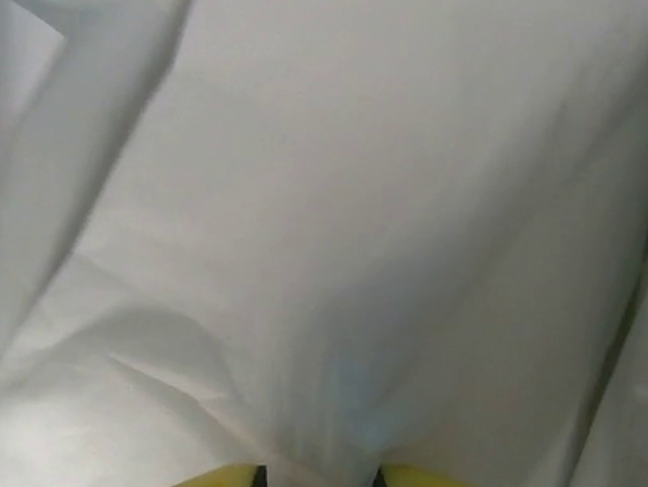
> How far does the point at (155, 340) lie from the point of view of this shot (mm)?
114 millimetres.
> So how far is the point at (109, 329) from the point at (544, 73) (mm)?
88 millimetres.
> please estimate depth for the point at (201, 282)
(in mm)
114 millimetres.
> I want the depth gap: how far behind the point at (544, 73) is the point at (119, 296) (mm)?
20 millimetres.
